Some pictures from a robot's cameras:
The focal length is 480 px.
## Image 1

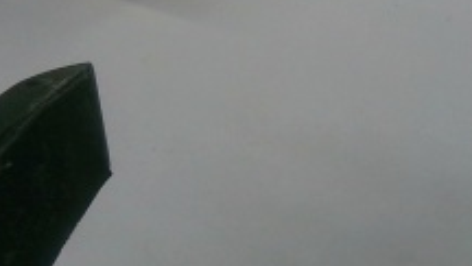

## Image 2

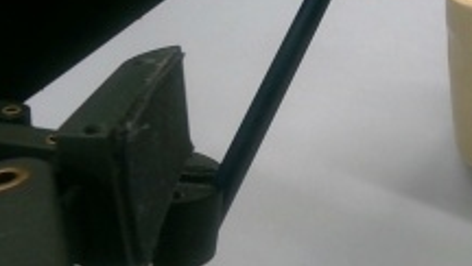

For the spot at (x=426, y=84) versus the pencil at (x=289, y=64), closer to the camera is the pencil at (x=289, y=64).
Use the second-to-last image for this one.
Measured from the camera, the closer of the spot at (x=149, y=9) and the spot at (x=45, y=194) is the spot at (x=45, y=194).
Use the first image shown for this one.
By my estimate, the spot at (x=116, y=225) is 18 cm from the camera.
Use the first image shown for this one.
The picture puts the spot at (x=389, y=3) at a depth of 26 cm.
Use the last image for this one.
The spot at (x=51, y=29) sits 107 cm from the camera.
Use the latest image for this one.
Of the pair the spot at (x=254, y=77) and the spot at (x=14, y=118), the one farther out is the spot at (x=254, y=77).
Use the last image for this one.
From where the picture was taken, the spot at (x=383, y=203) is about 26 cm away.
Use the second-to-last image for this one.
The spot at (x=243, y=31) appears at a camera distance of 26 cm.
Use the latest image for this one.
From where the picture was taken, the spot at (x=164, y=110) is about 9 cm away.
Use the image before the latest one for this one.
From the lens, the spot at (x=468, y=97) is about 21 cm away.
